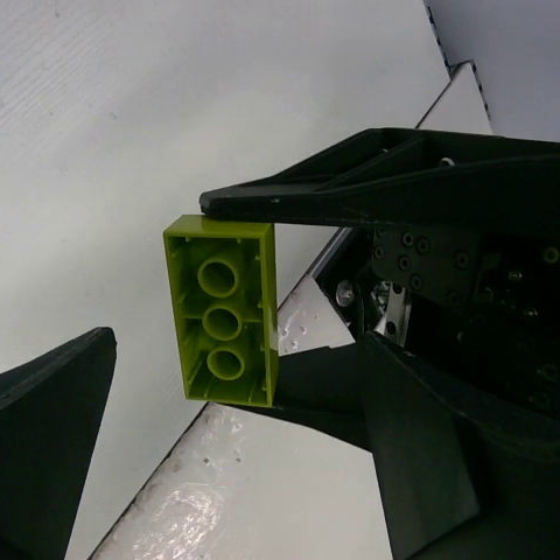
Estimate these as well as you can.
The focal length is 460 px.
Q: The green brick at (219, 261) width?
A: 3.3 cm
